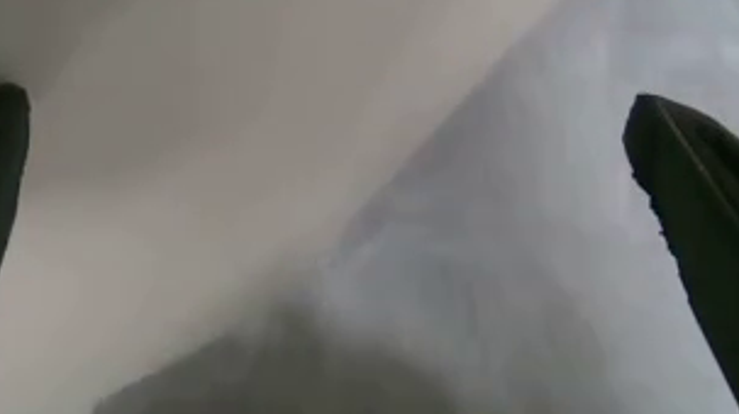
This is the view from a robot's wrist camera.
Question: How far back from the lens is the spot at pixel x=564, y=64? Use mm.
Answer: 669 millimetres.

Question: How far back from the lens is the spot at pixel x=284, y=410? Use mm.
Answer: 724 millimetres.

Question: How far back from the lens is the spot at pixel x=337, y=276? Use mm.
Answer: 714 millimetres.

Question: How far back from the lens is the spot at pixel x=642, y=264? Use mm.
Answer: 663 millimetres.

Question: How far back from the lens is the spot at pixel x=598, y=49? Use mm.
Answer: 663 millimetres.

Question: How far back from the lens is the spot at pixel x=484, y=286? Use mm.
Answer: 687 millimetres.

